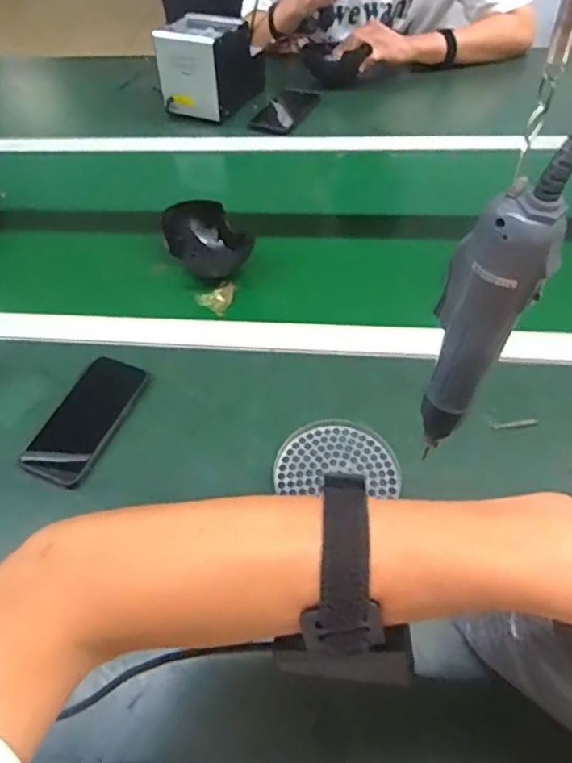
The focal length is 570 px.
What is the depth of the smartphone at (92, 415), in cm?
59.2
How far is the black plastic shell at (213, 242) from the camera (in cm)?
74.3
